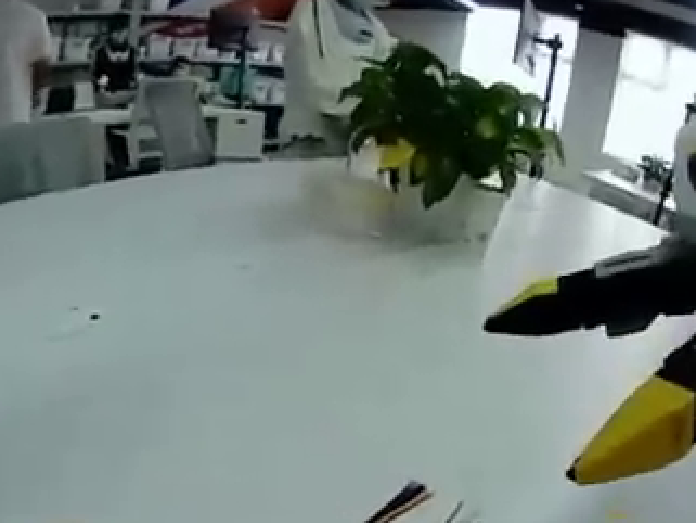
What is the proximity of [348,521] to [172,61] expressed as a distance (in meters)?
5.602

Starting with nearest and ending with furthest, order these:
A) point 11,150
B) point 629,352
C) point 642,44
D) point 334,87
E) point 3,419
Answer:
1. point 3,419
2. point 629,352
3. point 11,150
4. point 334,87
5. point 642,44

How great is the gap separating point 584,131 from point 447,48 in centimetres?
231.8

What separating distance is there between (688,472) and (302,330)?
1.363 ft

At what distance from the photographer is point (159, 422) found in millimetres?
307

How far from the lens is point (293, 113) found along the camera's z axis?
156.8 centimetres

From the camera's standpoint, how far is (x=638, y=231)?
1.354 m

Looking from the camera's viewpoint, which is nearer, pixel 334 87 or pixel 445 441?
pixel 445 441

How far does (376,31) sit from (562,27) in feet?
16.134

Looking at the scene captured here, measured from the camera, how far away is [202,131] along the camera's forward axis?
276.5cm

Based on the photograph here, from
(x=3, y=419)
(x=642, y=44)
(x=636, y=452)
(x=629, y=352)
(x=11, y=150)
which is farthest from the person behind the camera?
(x=642, y=44)

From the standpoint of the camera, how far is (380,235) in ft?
2.581

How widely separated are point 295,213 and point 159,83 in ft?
7.454

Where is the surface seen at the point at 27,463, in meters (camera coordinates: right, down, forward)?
(-0.227, 0.131, 0.239)

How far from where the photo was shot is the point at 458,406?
1.229 feet

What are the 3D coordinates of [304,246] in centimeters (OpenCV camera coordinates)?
(-6.5, -2.3, 69.0)

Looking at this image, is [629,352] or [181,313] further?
[629,352]

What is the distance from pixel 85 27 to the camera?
4.292m

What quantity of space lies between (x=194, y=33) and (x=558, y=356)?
5.875 m

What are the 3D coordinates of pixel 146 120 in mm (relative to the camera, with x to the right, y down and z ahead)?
(-1273, -936, 2636)

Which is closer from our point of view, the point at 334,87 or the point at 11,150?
the point at 11,150

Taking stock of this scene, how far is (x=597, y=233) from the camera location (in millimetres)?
1158

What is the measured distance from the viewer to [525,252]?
0.826 meters
